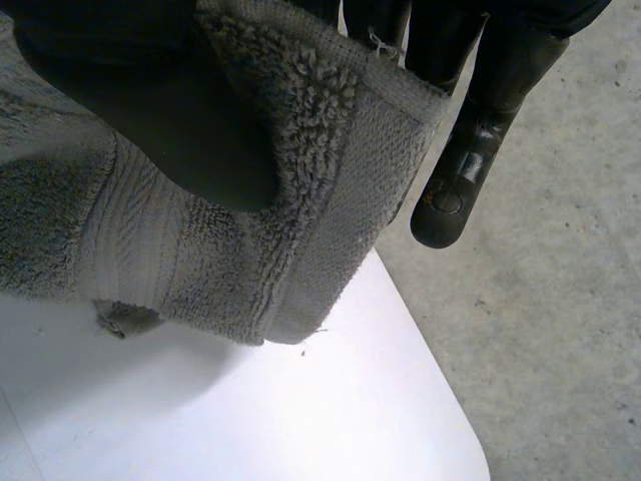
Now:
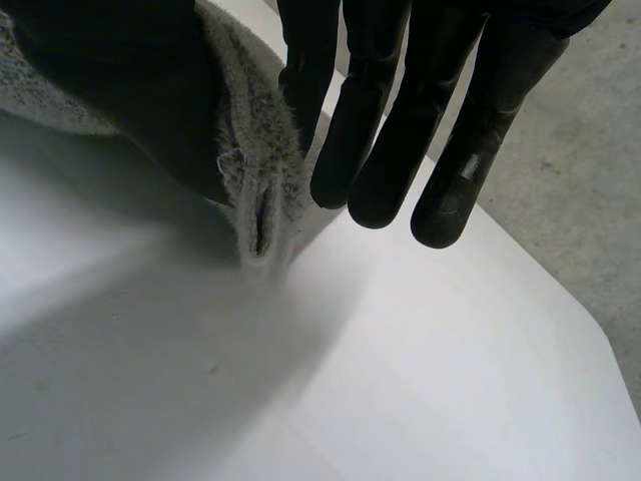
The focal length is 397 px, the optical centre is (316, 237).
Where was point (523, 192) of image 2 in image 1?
[454, 319]
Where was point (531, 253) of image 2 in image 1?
[446, 375]
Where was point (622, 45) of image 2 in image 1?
[567, 224]
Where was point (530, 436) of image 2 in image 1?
out of view
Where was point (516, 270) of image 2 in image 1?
[425, 398]
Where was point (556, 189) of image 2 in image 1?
[483, 327]
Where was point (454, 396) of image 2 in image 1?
out of view
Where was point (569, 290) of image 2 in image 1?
[470, 420]
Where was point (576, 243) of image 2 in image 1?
[487, 379]
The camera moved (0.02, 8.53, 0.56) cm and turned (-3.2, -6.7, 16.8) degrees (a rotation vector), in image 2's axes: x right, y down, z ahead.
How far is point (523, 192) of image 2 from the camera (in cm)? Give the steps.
Match in image 1: (454, 319)
Lens distortion: small
With the camera's turn undone = (454, 319) rotated by (3.2, 6.7, -16.8) degrees = (522, 248)
Disparity in y = 248 - 192 = 56 px
Pixels from centre = 248 - 237 = 11 px
Depth = (focal length × move down - pixels from centre × move ahead) / disparity = (397 × 8.53 - 11 × 0.56) / 56 = (3386.41 - 6.16) / 56 = 3380.25 / 56 = 60.4 cm
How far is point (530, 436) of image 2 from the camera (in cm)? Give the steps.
Match in image 1: out of view, so can't triangulate
Estimated depth ≈ 30.0 cm
